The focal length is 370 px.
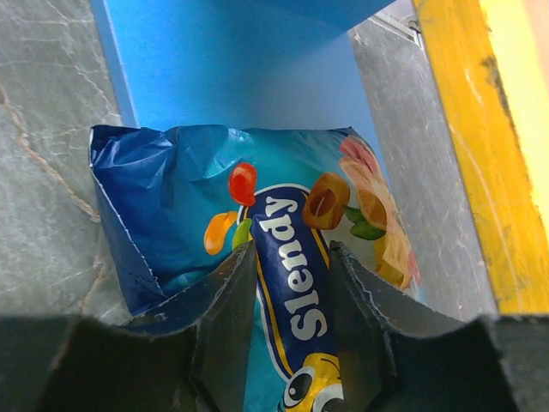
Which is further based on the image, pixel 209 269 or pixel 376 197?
pixel 376 197

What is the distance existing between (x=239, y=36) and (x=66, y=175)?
119 mm

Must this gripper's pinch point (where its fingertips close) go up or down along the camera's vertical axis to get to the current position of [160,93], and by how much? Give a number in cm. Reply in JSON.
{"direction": "up", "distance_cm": 6.8}

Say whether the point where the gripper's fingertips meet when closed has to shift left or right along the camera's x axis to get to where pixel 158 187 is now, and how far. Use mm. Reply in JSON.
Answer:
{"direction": "left", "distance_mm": 48}

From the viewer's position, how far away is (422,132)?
399mm

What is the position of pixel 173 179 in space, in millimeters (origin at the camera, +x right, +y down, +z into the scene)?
(-36, -9, 136)

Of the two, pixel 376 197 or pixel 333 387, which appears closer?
pixel 333 387

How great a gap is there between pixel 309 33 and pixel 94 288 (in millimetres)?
210

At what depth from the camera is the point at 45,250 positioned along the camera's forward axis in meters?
0.135

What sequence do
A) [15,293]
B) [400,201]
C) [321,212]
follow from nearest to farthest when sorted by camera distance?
[15,293], [321,212], [400,201]

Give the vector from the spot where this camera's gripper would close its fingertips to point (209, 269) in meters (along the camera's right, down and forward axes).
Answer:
(-0.031, 0.006, -0.014)

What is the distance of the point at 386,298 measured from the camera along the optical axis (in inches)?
3.39

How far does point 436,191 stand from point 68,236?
35.6cm

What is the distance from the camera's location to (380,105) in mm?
339

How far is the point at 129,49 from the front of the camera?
0.163 m

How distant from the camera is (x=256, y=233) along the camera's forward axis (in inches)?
5.73

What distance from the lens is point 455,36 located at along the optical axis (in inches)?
2.76

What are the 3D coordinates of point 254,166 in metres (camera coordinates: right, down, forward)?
(-0.008, -0.016, 0.148)

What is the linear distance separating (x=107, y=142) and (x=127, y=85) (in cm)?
3.9

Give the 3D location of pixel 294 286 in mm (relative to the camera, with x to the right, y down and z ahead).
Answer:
(8, 32, 147)

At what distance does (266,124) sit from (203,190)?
82 millimetres

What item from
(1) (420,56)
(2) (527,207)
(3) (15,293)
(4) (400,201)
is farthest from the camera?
(1) (420,56)

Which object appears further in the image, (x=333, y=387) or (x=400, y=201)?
(x=400, y=201)

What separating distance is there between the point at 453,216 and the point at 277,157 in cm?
32.9

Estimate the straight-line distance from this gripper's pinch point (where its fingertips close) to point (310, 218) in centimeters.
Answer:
1.5

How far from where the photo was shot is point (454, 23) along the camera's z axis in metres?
0.070

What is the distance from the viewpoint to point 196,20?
18.8 cm
